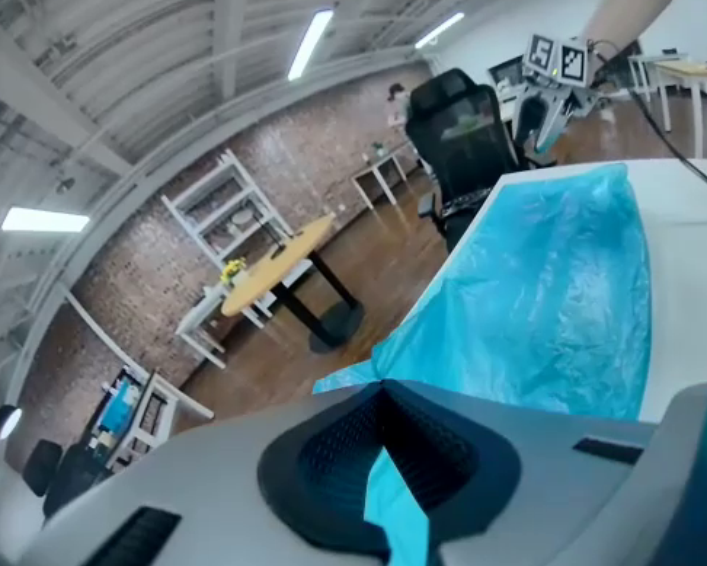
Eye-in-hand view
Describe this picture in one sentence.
A gripper's camera gives a tilted wide-angle view of a room with a brick wall and wooden floor, with a thin blue plastic sheet or bag spread over a white table, a black chair behind it, and another robotic gripper at the upper right.
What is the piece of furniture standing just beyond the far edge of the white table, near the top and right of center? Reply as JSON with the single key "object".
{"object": "black office chair"}
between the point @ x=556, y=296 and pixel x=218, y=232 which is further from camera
pixel x=218, y=232
